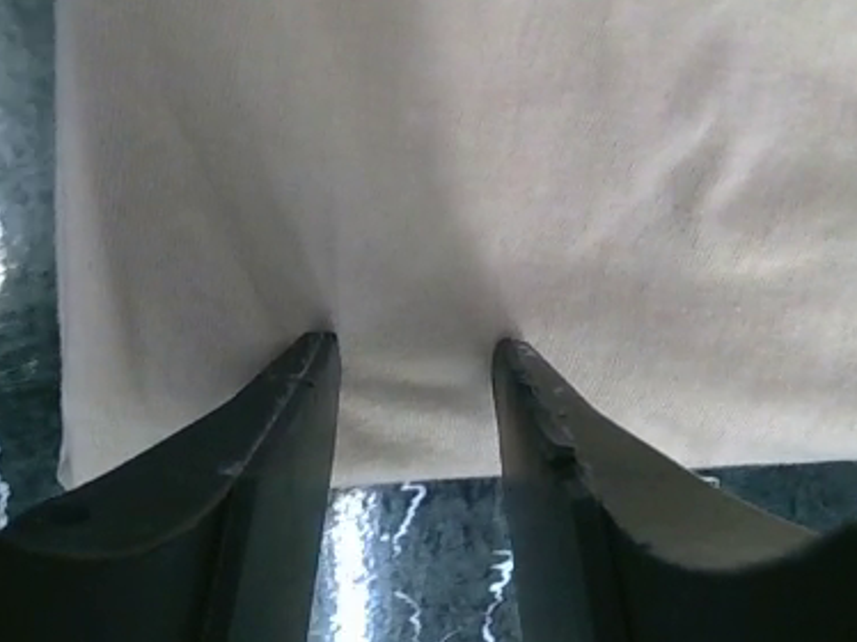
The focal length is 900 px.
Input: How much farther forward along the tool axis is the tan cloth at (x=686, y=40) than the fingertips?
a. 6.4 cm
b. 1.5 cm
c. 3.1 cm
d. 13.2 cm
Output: c
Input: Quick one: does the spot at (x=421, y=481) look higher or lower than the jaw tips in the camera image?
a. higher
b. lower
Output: b
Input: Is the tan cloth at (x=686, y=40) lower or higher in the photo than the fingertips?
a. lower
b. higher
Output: b
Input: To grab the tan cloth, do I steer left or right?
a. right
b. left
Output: a
